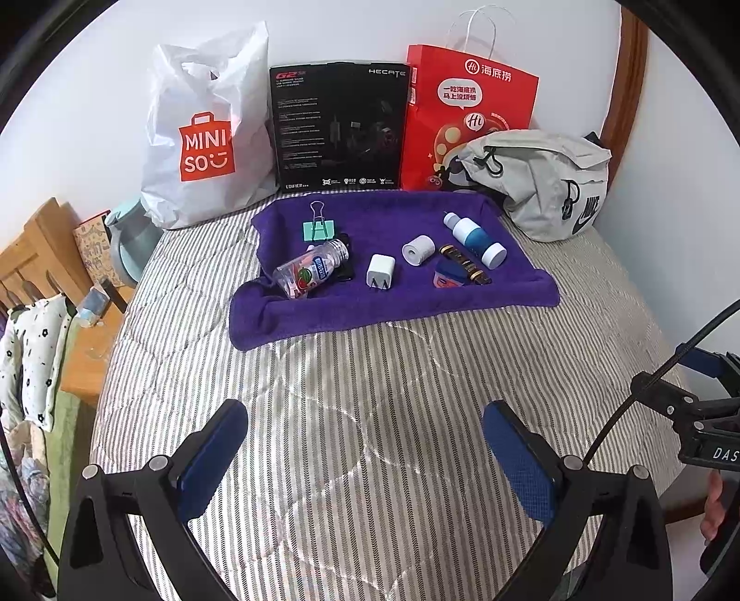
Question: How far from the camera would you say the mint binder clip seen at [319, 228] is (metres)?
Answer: 0.366 metres

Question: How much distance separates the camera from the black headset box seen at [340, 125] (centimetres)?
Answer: 37.0 centimetres

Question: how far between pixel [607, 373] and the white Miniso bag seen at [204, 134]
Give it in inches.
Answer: 24.7 inches

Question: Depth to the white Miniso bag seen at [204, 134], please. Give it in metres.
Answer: 0.282 metres

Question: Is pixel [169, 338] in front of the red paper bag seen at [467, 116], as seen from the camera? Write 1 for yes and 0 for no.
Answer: 1

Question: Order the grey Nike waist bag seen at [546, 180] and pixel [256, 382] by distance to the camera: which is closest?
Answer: pixel [256, 382]

